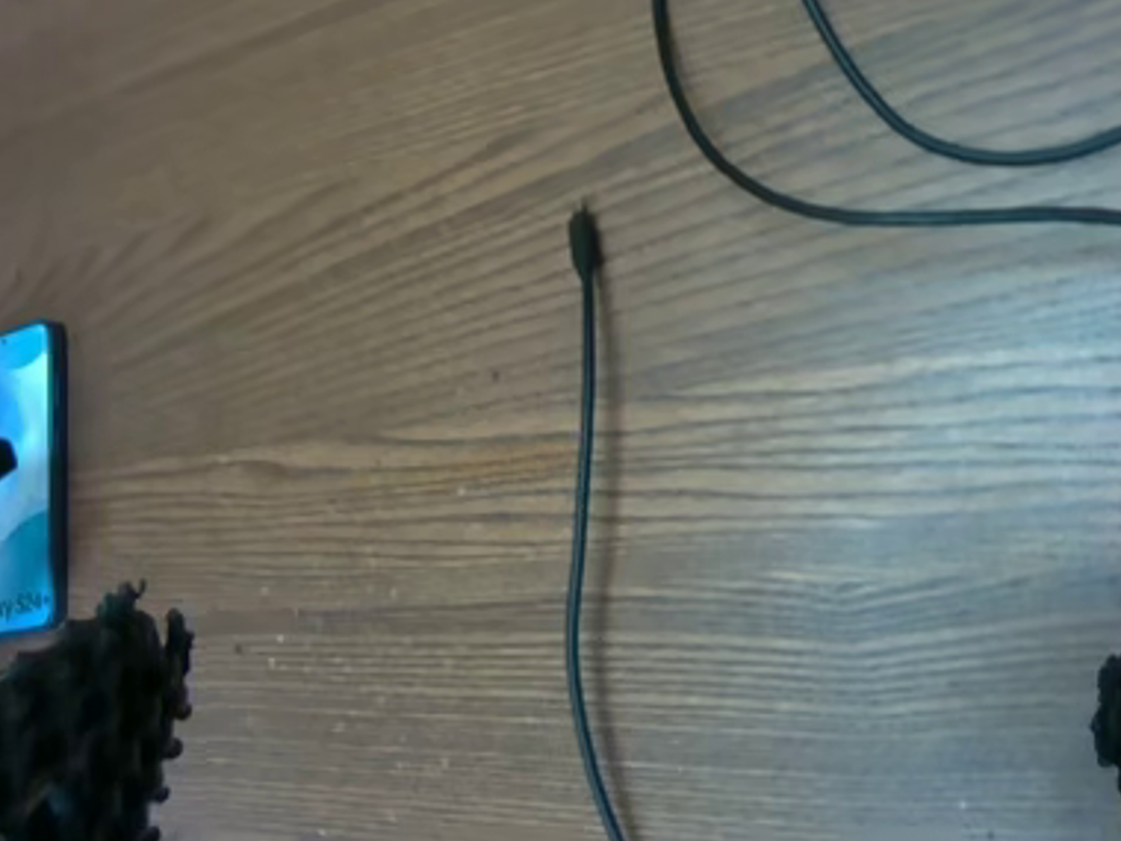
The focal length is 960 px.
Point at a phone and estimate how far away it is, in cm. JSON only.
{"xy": [13, 523], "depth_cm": 48.7}
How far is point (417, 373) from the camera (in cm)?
41.0
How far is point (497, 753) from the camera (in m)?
0.366
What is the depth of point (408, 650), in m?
0.389
